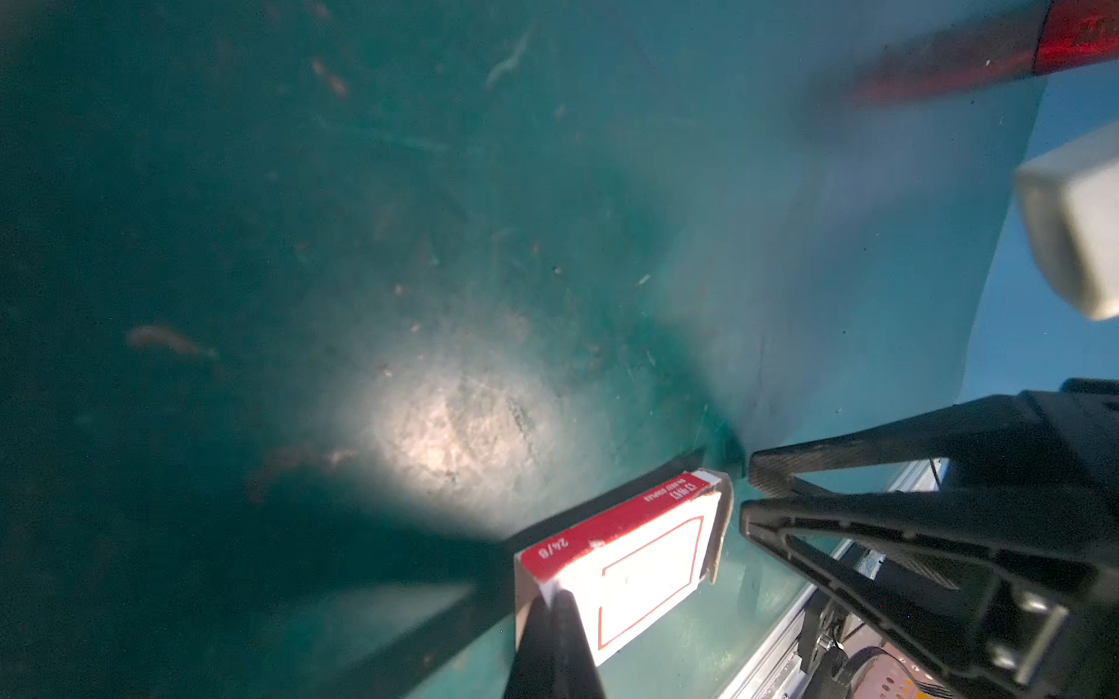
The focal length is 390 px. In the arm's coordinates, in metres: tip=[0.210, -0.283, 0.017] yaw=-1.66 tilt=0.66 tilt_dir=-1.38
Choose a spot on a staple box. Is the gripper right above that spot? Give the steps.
Staple box: at (636, 569)
Spot straight below the gripper: (530, 571)
Gap right in the picture ≈ 0.029 m
Gap up in the picture ≈ -0.007 m
Picture right, in the arm's axes = (cos(yaw), sin(yaw)) = (cos(-1.66), sin(-1.66)) = (-0.089, -0.996)
Picture up, in the arm's axes = (-sin(yaw), cos(yaw)) = (0.996, -0.089)
Move = gap right × picture right + gap up × picture up = 0.029 × (-0.089, -0.996) + (-0.007) × (0.996, -0.089) = (-0.010, -0.028) m
New position = tip + move = (0.210, -0.283) + (-0.010, -0.028) = (0.200, -0.311) m
Length of the move = √((-0.010)² + (-0.028)²) = 0.030 m
Lined up (within 0.02 m)? 0.030 ≥ 0.02, so no
